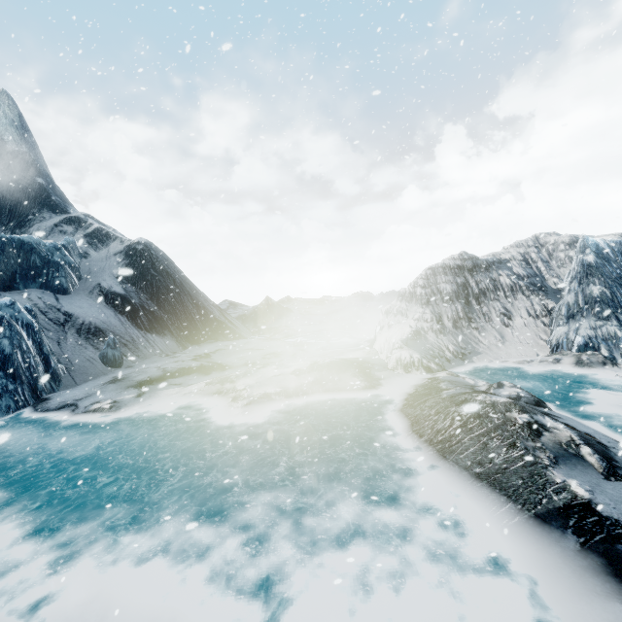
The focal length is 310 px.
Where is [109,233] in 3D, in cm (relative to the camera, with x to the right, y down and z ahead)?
(-2075, -795, 3200)

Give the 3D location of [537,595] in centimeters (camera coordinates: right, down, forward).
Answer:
(277, 347, 380)

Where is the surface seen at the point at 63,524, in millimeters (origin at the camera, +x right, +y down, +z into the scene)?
(-4952, 4271, 6227)

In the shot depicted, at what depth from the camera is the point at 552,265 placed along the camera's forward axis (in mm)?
18188

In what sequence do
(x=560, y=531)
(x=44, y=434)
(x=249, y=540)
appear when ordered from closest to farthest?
(x=560, y=531) < (x=249, y=540) < (x=44, y=434)

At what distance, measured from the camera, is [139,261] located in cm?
2809

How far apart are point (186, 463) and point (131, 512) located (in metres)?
1.83

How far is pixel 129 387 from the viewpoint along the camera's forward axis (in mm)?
14688

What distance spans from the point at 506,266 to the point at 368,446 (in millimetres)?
15954

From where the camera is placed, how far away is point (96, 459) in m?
8.98

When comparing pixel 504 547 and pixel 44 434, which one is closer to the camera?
pixel 504 547

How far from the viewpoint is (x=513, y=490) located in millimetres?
5266

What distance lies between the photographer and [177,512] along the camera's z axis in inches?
245

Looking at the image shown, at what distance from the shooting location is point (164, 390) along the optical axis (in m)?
14.3

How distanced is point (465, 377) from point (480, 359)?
114 inches

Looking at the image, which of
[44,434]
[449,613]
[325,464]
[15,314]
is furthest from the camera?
[15,314]

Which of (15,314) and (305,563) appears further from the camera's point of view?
(15,314)

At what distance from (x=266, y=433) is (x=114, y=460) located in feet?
14.2

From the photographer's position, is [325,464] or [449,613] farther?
[325,464]

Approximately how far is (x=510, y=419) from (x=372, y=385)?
5.51 meters

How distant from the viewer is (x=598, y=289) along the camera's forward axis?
13.9 m

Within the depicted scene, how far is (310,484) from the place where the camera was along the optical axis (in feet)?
21.8

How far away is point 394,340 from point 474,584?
11903mm
